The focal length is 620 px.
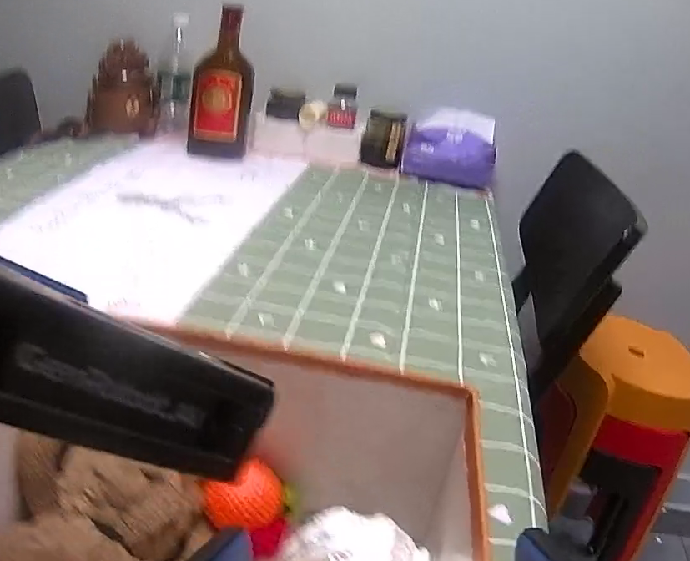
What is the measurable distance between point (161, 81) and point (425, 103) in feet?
1.56

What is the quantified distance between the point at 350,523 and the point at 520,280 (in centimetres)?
60.7

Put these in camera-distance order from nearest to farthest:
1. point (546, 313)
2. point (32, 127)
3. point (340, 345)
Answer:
point (340, 345) → point (546, 313) → point (32, 127)

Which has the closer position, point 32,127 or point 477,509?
point 477,509

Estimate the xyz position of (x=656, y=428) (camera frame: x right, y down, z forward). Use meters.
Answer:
(0.491, 0.220, 0.883)

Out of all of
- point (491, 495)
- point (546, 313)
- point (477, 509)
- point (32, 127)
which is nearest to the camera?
point (477, 509)

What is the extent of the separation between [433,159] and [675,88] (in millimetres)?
468

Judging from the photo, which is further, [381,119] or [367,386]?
[381,119]

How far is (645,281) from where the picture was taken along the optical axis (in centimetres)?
113.7

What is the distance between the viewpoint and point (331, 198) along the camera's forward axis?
2.901ft

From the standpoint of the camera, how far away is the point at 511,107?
105.1cm

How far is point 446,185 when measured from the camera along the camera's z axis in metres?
1.03

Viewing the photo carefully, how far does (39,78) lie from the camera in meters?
1.14

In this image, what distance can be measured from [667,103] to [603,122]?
0.13 meters

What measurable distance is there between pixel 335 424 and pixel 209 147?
29.95 inches

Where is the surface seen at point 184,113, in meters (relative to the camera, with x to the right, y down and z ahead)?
(-0.294, -0.315, 1.108)

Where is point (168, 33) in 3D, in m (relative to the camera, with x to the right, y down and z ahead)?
(-0.327, -0.468, 1.077)

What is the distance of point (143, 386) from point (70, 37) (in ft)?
4.02

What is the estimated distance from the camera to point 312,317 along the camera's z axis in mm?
565

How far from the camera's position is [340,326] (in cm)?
55.5

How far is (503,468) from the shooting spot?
0.41 metres

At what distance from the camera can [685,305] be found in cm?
114.1

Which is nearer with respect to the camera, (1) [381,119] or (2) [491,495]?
(2) [491,495]
